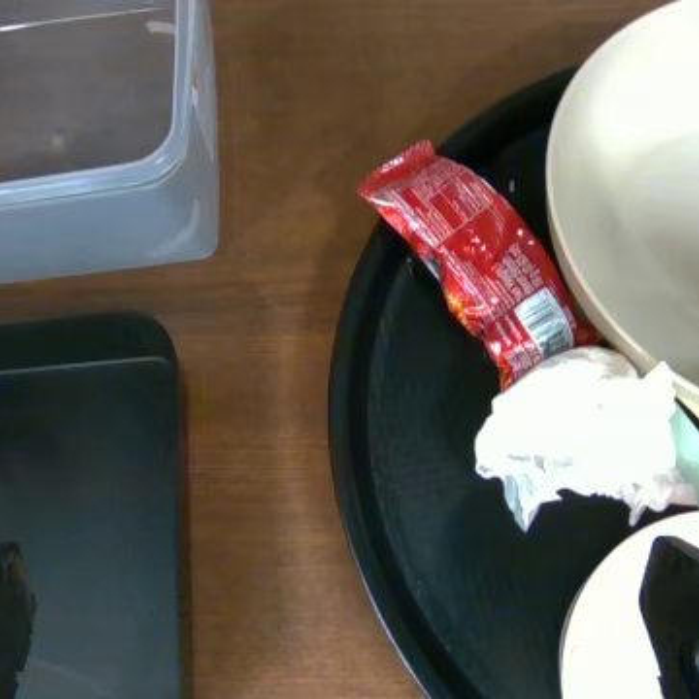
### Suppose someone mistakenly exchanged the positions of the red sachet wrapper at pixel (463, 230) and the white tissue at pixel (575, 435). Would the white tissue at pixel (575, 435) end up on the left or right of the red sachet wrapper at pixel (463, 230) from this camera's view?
left

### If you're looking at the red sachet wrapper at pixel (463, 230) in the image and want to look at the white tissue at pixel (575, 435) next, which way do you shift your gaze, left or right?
right

